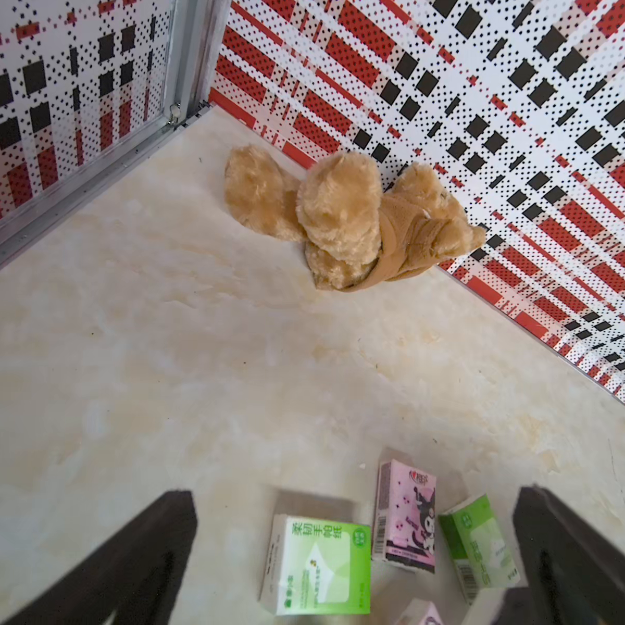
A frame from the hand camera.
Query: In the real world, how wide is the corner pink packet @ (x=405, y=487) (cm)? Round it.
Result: Maybe 6 centimeters.
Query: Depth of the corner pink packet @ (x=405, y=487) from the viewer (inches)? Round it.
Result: 12 inches, roughly.
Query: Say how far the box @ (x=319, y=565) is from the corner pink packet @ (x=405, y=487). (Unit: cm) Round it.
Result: ~10 centimeters
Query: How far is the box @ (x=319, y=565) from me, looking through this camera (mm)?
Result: About 248 millimeters from the camera.
